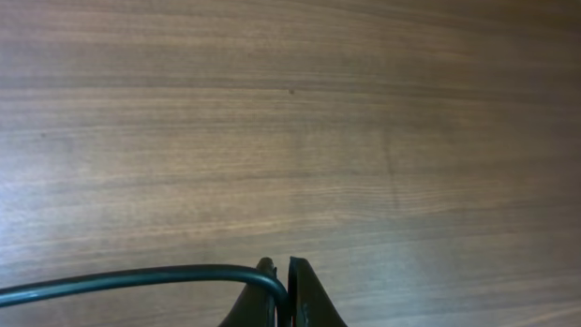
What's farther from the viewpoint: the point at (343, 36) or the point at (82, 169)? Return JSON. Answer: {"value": "point at (343, 36)"}
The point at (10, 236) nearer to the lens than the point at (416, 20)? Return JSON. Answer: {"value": true}
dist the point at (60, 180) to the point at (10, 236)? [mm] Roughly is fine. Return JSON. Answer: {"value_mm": 53}
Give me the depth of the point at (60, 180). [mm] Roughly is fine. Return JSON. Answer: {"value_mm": 252}
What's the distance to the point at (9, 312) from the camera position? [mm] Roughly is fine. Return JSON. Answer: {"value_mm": 216}
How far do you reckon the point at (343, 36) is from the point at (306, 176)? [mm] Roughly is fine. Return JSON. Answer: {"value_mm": 196}
